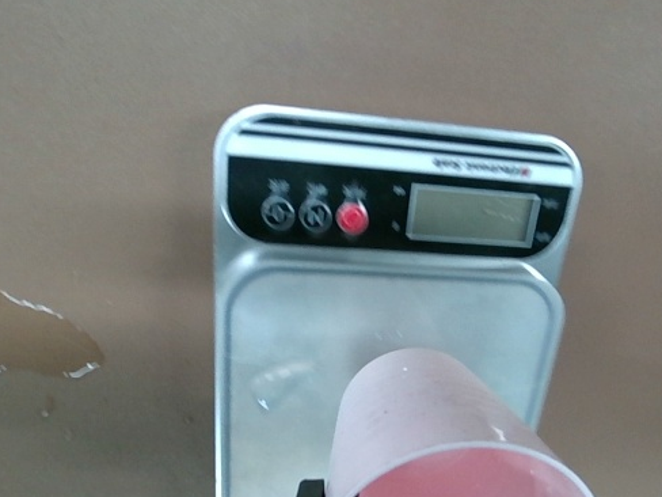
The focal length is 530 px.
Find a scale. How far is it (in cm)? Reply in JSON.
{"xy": [376, 236], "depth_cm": 21.0}
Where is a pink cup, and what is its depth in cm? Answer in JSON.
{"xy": [448, 474], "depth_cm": 20.3}
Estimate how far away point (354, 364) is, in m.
0.221
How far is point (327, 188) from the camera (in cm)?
20.0
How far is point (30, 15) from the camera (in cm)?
18.3
